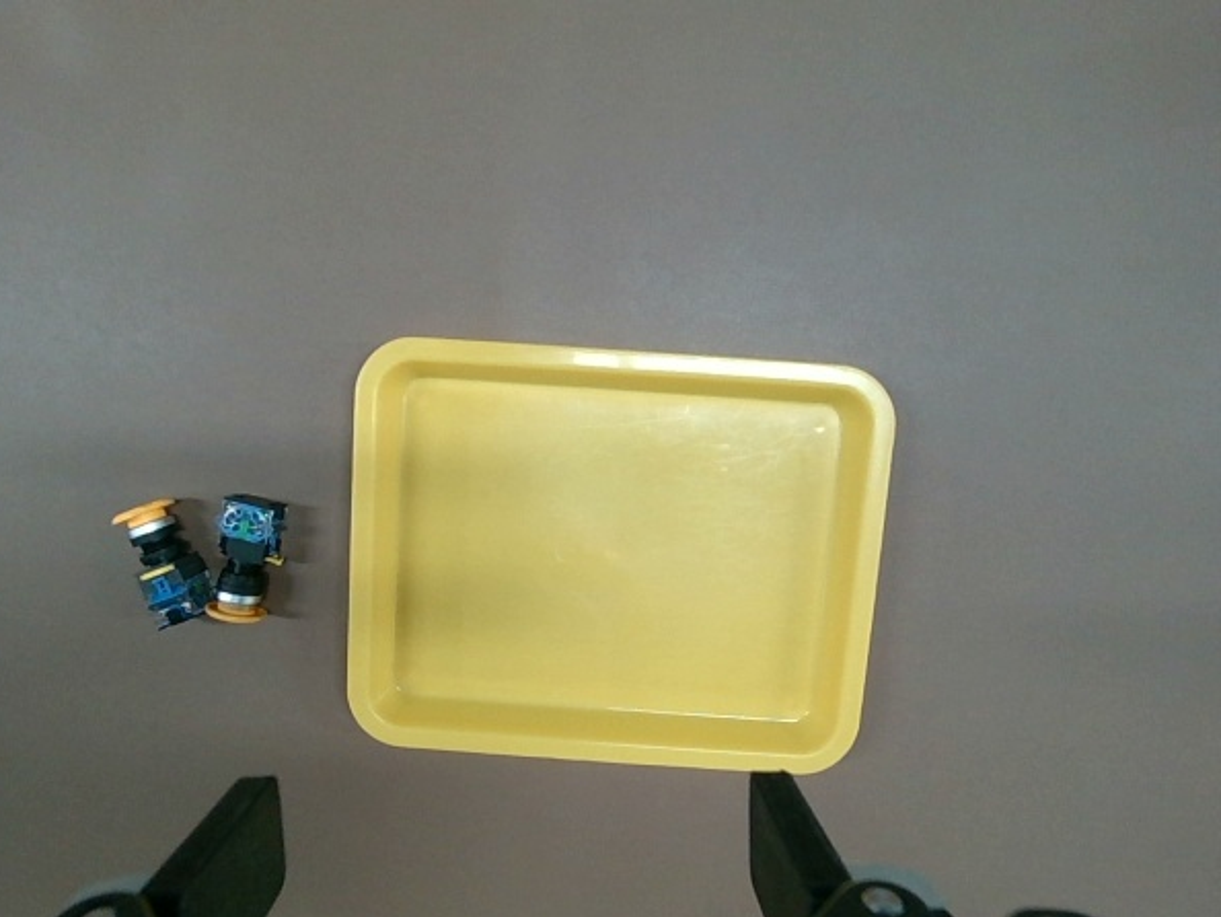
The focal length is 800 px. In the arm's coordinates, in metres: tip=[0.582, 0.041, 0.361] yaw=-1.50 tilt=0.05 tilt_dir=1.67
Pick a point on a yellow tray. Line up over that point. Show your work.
Yellow tray: at (615, 549)
Where the gripper would land: (572, 522)
Gap right in the image ≈ 0.028 m
Gap up in the image ≈ -0.018 m
Image right, in the arm's axes = (cos(yaw), sin(yaw)) = (cos(-1.50), sin(-1.50)) = (0.071, -0.997)
Image up, in the arm's axes = (-sin(yaw), cos(yaw)) = (0.997, 0.071)
Move = gap right * image right + gap up * image up = 0.028 * (0.071, -0.997) + (-0.018) * (0.997, 0.071) = (-0.016, -0.029) m
Goal = tip + move = (0.582, 0.041) + (-0.016, -0.029) = (0.566, 0.012) m
Distance to move = sqrt((-0.016)^2 + (-0.029)^2) = 0.033 m
Already lined up (within 0.02 m)? 0.033 >= 0.02, so no
